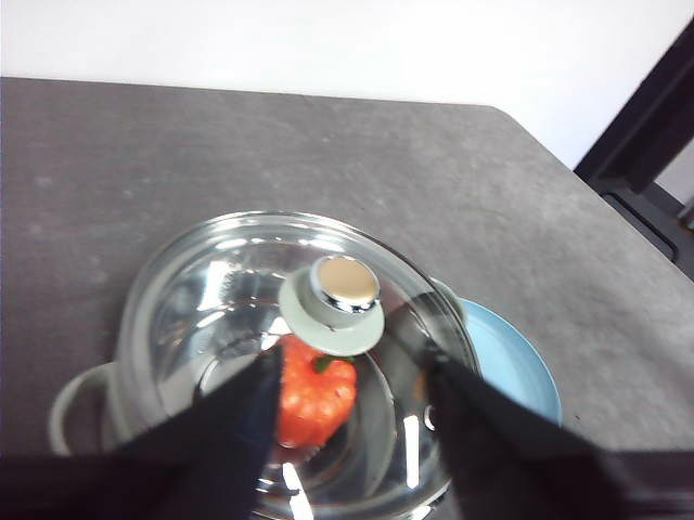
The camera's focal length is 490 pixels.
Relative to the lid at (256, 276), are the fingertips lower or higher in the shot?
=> lower
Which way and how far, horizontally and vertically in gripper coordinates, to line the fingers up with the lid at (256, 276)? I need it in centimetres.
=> left 7.9 cm, then down 7.9 cm
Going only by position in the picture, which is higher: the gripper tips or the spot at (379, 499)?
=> the gripper tips
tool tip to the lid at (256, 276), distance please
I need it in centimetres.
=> 27.4 cm
